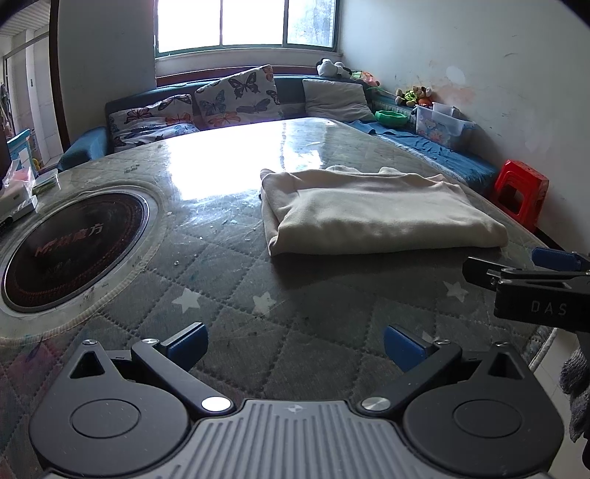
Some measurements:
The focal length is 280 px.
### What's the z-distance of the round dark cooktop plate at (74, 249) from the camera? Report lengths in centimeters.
24.7

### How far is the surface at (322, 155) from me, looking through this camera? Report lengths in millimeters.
456

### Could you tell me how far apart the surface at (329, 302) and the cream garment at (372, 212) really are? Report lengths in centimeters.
10.6

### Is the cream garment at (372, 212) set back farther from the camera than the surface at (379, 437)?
yes

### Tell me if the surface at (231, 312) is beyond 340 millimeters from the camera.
no

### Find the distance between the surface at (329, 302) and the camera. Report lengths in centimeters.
20.5

